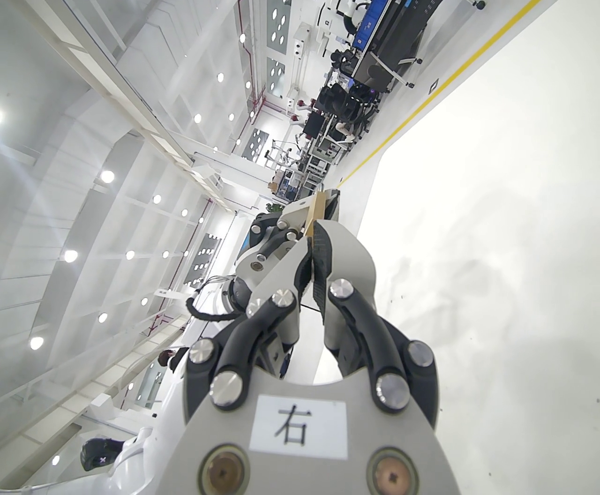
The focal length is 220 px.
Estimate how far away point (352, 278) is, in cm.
9.5
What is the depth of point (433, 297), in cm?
25.0
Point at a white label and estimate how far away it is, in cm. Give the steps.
Position in the image: (288, 425)
Edge pixels: (253, 423), (346, 431)
Apparent size = √((346 - 253)² + (431 - 423)²) = 93 px
True size ≈ 2.5 cm
Depth = focal length · true size / apparent size = 220 · 2.5 / 93 = 5.9 cm
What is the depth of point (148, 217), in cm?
470.7
